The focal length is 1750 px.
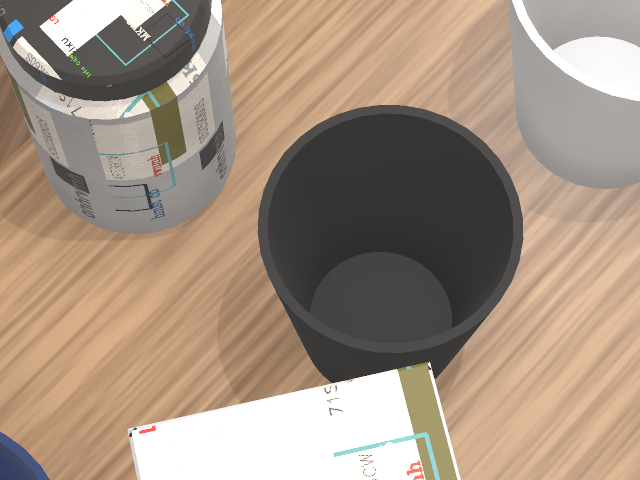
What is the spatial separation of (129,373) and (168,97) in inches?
4.76

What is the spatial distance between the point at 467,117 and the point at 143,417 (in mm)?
162

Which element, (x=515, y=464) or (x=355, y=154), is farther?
(x=515, y=464)

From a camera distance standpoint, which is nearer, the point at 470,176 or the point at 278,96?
the point at 470,176

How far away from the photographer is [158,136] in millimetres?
550

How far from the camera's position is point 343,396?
388mm

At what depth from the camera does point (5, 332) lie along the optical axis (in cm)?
61.5

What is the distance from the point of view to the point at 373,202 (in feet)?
1.93

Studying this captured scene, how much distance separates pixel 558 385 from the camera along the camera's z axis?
1.995 feet

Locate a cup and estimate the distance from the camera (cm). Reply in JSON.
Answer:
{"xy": [388, 238], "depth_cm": 61.2}

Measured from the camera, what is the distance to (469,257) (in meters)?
0.58

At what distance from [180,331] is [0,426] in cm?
7.0

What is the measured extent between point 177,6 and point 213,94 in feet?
0.15

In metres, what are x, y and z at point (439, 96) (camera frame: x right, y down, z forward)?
(0.044, -0.053, 0.647)

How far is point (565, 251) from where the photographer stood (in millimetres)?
625

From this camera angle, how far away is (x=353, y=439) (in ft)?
1.26

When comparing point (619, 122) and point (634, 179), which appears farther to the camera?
point (634, 179)

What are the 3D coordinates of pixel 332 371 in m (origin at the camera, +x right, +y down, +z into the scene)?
(0.004, 0.043, 0.578)
